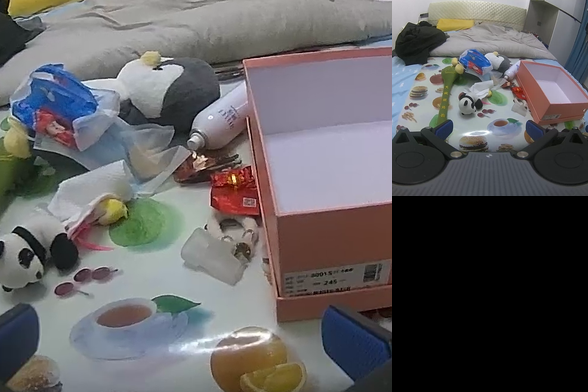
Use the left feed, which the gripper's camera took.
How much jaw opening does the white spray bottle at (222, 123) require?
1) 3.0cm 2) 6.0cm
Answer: 2)
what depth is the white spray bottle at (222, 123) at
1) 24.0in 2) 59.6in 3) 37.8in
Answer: 1)
